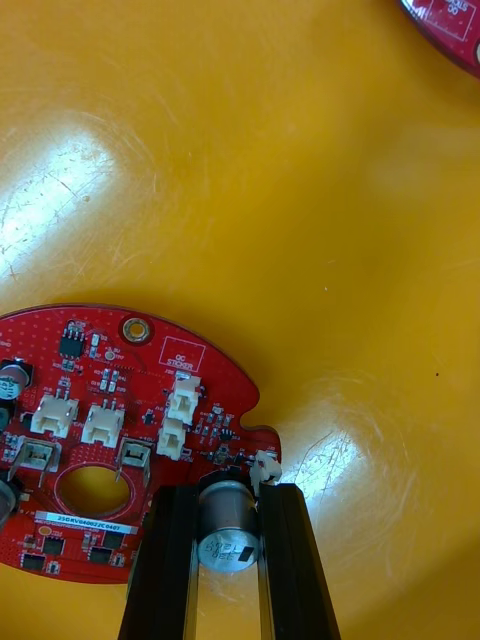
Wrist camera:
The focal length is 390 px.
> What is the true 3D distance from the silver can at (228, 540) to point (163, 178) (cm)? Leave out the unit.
8.7
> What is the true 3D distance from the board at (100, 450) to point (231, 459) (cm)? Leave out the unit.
3.5
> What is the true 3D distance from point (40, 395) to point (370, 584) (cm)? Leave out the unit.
12.4
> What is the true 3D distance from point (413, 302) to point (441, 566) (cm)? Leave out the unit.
9.5
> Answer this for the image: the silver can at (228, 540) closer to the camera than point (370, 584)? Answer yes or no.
Yes
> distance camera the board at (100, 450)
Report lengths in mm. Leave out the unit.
102
